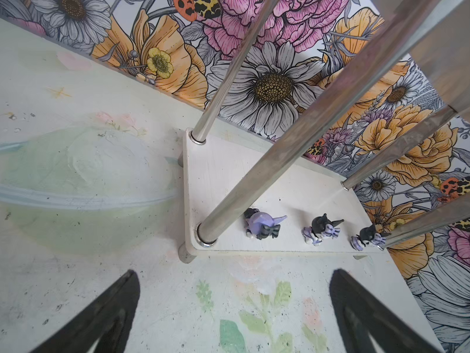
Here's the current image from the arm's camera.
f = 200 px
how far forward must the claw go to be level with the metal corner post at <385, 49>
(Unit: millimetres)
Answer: 51 mm
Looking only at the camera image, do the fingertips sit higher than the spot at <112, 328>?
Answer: yes
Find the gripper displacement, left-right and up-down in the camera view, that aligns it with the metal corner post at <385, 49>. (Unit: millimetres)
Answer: right by 76 mm, up by 94 mm
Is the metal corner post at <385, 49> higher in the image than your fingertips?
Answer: yes
